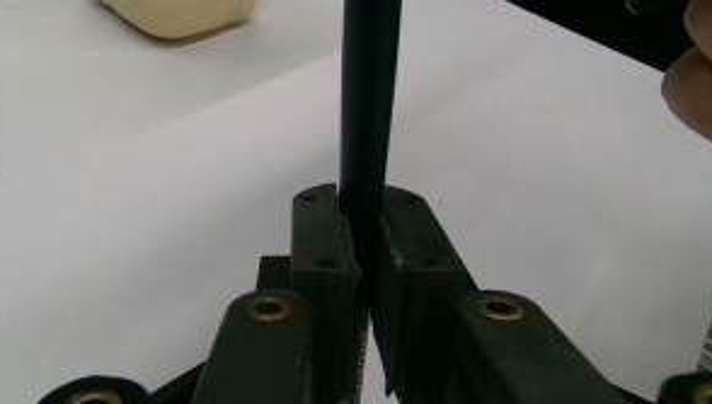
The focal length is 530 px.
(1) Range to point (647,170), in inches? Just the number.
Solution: 12.7
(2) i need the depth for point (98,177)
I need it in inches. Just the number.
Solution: 8.2
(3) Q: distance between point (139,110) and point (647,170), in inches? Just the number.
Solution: 11.3
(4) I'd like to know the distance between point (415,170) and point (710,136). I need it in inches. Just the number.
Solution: 5.7
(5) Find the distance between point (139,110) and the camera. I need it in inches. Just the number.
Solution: 9.7
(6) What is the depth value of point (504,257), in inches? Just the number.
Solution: 9.3
